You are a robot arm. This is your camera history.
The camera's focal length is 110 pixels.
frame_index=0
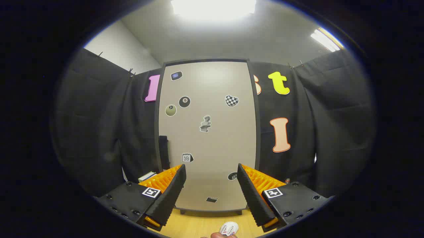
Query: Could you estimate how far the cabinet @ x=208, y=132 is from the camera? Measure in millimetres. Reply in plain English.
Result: The camera is 341 millimetres from the cabinet @ x=208, y=132.
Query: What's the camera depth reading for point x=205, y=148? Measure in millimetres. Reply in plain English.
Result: About 336 millimetres.
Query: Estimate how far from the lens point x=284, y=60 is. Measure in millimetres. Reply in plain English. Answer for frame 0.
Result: Its depth is about 1538 millimetres.
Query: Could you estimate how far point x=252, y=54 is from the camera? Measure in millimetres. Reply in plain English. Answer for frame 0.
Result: I'd estimate 1650 millimetres.
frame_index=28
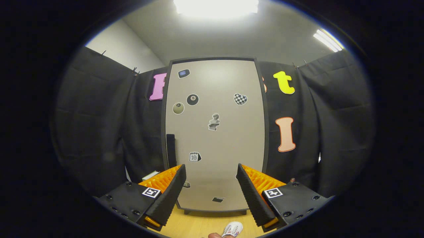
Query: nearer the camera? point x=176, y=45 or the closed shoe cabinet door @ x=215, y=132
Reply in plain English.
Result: The closed shoe cabinet door @ x=215, y=132 is closest.
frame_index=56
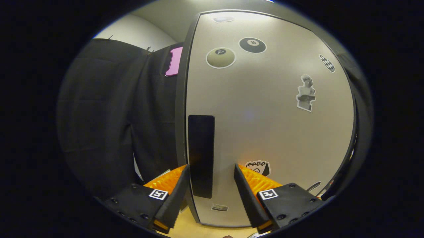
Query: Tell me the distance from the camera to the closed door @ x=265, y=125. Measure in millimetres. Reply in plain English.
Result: Around 124 millimetres.
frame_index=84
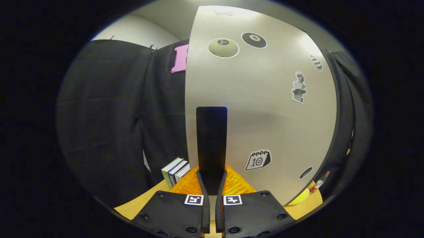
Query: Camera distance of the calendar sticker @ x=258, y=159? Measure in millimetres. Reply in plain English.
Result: The camera is 142 millimetres from the calendar sticker @ x=258, y=159.
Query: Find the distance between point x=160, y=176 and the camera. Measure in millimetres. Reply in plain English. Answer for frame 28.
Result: Point x=160, y=176 sits about 97 millimetres away.
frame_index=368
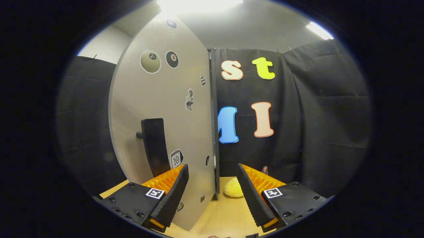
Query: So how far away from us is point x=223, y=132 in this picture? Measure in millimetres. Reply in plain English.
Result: About 748 millimetres from the camera.
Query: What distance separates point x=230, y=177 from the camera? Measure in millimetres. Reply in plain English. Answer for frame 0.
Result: Roughly 324 millimetres.
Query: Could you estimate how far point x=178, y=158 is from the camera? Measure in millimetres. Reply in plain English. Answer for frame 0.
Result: 333 millimetres, roughly.
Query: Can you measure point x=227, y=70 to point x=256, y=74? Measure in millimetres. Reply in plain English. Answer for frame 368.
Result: Just about 222 millimetres.
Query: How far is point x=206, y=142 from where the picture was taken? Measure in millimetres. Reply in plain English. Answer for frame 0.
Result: Looks like 338 millimetres.
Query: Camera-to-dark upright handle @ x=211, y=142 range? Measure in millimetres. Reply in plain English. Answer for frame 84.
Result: Roughly 111 millimetres.
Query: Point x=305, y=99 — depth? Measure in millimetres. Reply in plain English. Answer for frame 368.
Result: It's 542 millimetres away.
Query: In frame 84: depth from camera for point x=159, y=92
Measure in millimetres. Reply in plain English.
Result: It's 552 millimetres away.
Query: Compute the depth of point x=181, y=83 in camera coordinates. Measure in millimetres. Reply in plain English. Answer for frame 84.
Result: 536 millimetres or so.
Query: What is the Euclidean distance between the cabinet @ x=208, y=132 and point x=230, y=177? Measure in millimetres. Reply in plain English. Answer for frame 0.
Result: I'd say 191 millimetres.
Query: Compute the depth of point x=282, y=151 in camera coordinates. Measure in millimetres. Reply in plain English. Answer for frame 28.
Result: 644 millimetres or so.
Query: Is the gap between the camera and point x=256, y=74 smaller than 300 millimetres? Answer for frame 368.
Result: nope
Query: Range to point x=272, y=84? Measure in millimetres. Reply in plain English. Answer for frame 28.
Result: It's roughly 705 millimetres from the lens.
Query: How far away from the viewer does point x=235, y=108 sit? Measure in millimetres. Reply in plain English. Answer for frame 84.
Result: It's roughly 128 millimetres from the lens.
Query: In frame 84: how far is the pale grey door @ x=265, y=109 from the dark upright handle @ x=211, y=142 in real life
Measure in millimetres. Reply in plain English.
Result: approx 83 millimetres
